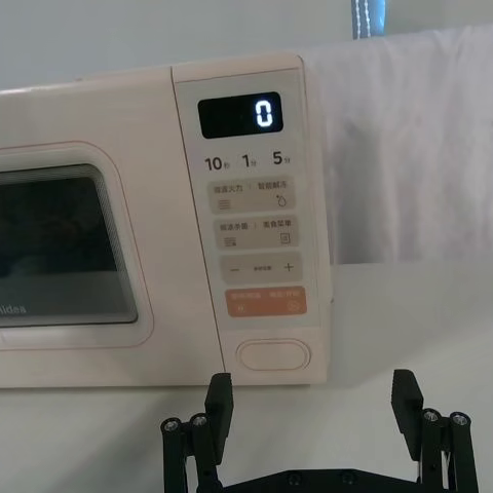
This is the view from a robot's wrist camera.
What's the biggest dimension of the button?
5.8 cm
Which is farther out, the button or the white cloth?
the white cloth
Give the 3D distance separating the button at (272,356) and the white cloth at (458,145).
44.7 cm
